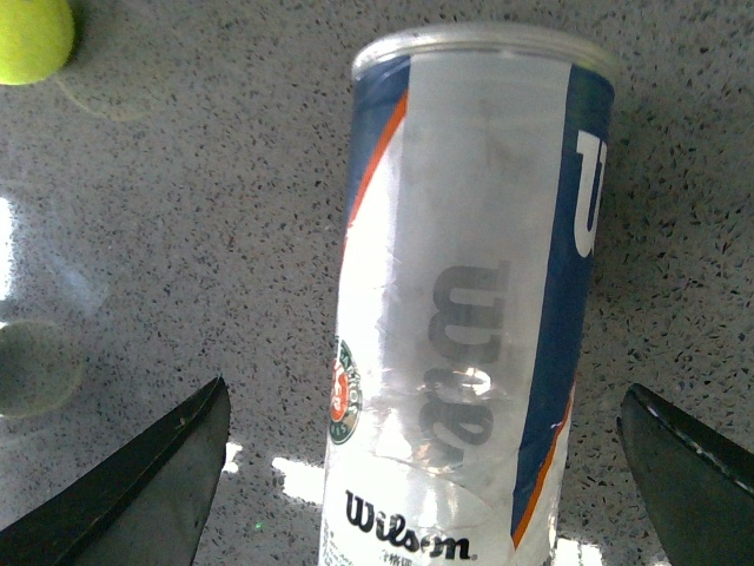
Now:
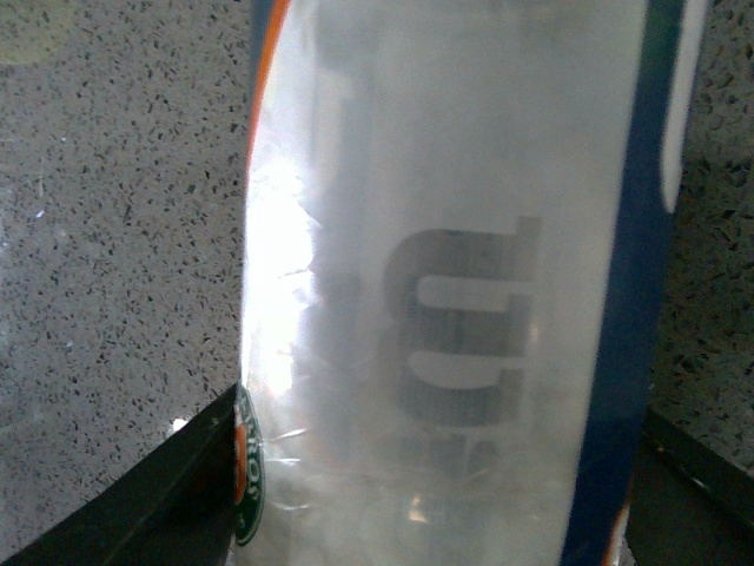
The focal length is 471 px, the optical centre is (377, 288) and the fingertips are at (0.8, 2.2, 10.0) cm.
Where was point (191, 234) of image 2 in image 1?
[281, 259]
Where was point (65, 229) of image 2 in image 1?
[178, 253]
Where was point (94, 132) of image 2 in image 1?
[207, 182]
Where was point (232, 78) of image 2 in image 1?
[318, 149]
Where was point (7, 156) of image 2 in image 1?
[134, 197]
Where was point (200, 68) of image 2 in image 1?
[294, 140]
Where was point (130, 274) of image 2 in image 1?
[230, 288]
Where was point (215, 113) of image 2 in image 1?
[303, 173]
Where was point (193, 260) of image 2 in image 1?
[282, 278]
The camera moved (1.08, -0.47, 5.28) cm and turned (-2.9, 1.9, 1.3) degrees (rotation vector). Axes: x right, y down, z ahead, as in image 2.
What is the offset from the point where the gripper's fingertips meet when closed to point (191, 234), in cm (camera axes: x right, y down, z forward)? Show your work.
In image 1: (281, 259)
Lens distortion: small
With the camera's turn undone = (281, 259) rotated by (2.9, -1.9, -1.3) degrees = (263, 237)
Parallax in x = 263 - 191 = 72 px
Pixels from centre = 263 - 377 = -114 px
Depth = (focal length × move right - pixels from centre × move ahead) / parallax = (471 × 1.08 - (-114) × 5.28) / 72 = (508.68 - (-601.92)) / 72 = 1110.6 / 72 = 15.4 cm
Right of the camera = (x - centre x) × depth / focal length = (191 - 377) × 15.4 / 471 = -6.1 cm
Down from the camera = (y - centre y) × depth / focal length = (234 - 288) × 15.4 / 471 = -1.8 cm
Offset = (right, down, depth) - fingertips = (-6.1, -1.8, 15.4) - (0.8, 2.2, 10.0) = (-6.9, -4.0, 5.4) cm
Between the fingers? no
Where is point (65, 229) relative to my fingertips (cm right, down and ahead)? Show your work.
In image 1: (178, 253)
Lens distortion: small
With the camera's turn undone = (178, 253) rotated by (2.9, -1.9, -1.3) degrees = (157, 233)
Parallax in x = 157 - 65 = 92 px
Pixels from centre = 157 - 377 = -220 px
Depth = (focal length × move right - pixels from centre × move ahead) / parallax = (471 × 1.08 - (-220) × 5.28) / 92 = (508.68 - (-1161.6)) / 92 = 1670.28 / 92 = 18.2 cm
Right of the camera = (x - centre x) × depth / focal length = (65 - 377) × 18.2 / 471 = -12.1 cm
Down from the camera = (y - centre y) × depth / focal length = (229 - 288) × 18.2 / 471 = -2.3 cm
Offset = (right, down, depth) - fingertips = (-12.1, -2.3, 18.2) - (0.8, 2.2, 10.0) = (-12.9, -4.5, 8.2) cm
Between the fingers? no
